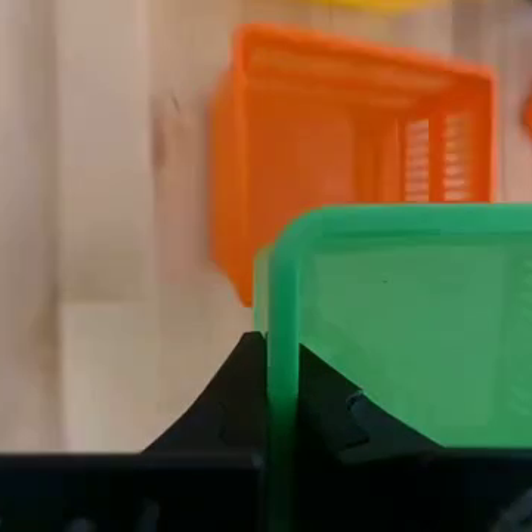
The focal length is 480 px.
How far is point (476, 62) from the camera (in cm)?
31.1
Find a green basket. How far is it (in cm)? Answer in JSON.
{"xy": [501, 315], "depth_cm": 15.8}
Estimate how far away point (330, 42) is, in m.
0.206
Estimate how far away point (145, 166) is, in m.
0.223
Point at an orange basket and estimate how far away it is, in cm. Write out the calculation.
Location: (353, 120)
Endpoints: (211, 164), (492, 169)
Size in pixels = sqrt((492 - 211)^2 + (169 - 164)^2) = 281 px
Physical size: about 14.8 cm
Distance = focal length * physical size / size in pixels = 480 * 14.8 / 281 = 25.3 cm
